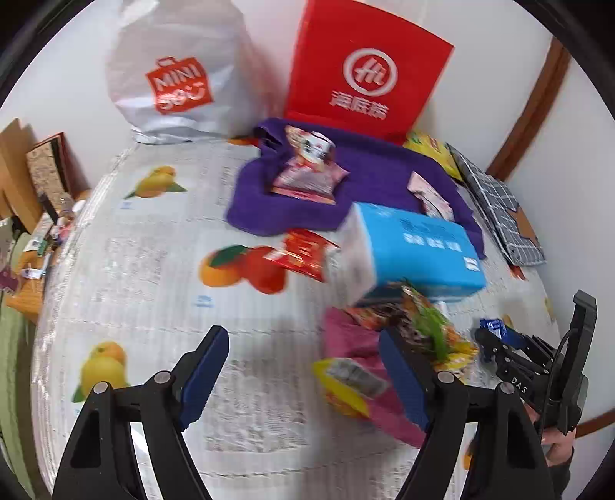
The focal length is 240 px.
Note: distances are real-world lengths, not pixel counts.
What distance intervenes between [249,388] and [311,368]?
0.172 feet

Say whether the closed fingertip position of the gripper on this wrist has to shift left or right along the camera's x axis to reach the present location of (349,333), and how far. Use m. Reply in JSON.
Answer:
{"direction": "right", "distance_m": 0.034}

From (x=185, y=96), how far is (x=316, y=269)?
302mm

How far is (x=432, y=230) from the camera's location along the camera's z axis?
214 millimetres

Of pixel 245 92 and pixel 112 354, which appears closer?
pixel 112 354

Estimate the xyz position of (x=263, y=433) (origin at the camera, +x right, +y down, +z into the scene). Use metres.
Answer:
(-0.029, 0.122, 0.140)

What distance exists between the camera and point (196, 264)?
8.16 inches

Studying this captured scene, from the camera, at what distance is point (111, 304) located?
163 mm

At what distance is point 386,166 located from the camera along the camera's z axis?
373 millimetres

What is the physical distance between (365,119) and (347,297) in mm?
310

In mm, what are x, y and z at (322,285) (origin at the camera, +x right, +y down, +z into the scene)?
(18, 17, 224)

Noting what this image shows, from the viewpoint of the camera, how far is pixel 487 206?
0.363 metres

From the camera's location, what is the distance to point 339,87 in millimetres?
288

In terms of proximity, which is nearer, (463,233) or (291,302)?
(291,302)

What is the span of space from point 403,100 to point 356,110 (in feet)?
0.280

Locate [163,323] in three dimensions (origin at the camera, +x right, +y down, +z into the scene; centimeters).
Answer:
(-11.8, 4.7, 17.0)

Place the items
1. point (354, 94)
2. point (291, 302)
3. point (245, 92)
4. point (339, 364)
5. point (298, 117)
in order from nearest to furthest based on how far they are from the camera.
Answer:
point (339, 364)
point (291, 302)
point (245, 92)
point (354, 94)
point (298, 117)

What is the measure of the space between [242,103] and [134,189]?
0.645ft

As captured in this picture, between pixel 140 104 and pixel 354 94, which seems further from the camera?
pixel 354 94

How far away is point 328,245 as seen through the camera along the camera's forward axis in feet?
0.780

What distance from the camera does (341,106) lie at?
1.045ft

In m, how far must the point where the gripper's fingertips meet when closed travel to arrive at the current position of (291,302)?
0.079

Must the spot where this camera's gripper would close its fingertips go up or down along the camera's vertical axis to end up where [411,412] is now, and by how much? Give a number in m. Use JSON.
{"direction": "down", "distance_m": 0.019}

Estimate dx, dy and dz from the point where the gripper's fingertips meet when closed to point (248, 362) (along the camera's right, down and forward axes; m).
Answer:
(-0.043, 0.040, 0.040)

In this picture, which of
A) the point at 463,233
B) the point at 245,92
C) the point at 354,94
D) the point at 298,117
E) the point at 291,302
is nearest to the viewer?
the point at 291,302

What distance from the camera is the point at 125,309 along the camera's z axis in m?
0.166

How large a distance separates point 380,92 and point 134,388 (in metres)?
0.440
